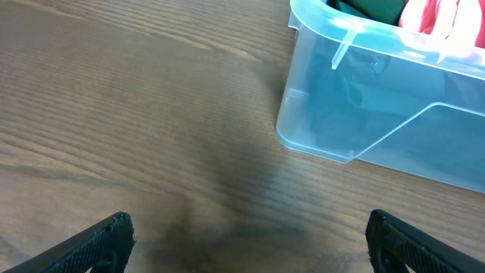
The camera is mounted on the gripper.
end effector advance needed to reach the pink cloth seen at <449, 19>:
4.0 inches
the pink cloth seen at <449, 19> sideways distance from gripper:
right: 5.2 inches
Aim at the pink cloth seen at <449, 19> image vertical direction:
up
